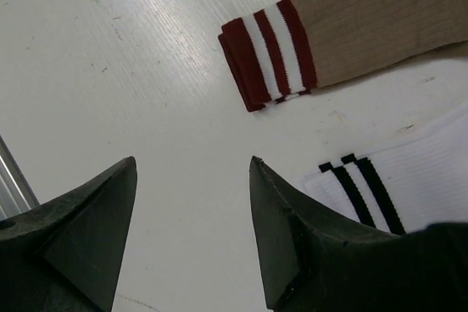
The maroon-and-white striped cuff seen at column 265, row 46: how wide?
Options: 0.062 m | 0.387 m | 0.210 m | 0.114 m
0.062 m
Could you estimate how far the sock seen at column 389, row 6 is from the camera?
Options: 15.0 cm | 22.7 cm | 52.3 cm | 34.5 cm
22.7 cm
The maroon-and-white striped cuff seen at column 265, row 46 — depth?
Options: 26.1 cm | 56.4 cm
26.1 cm
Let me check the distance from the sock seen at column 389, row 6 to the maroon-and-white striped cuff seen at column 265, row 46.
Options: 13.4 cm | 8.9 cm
8.9 cm
